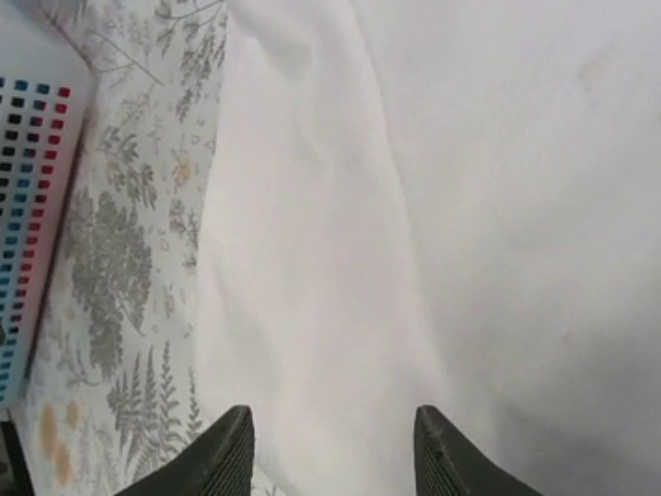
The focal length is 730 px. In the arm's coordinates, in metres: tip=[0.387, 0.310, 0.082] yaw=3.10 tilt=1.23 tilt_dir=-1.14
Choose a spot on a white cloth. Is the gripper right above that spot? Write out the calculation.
White cloth: at (442, 231)
Spot straight below the gripper: (475, 421)
Gap right in the picture ≈ -0.004 m
Gap up in the picture ≈ 0.047 m
Picture right, in the arm's axes = (cos(yaw), sin(yaw)) = (cos(3.10), sin(3.10)) = (-0.999, 0.042)
Picture up, in the arm's axes = (-sin(yaw), cos(yaw)) = (-0.042, -0.999)
Move = gap right × picture right + gap up × picture up = -0.004 × (-0.999, 0.042) + 0.047 × (-0.042, -0.999) = (0.002, -0.047) m
Target = tip + move = (0.387, 0.310) + (0.002, -0.047) = (0.389, 0.263) m
Length of the move = √(0.002² + (-0.047)²) = 0.047 m
Lined up (within 0.02 m)? 0.047 ≥ 0.02, so no
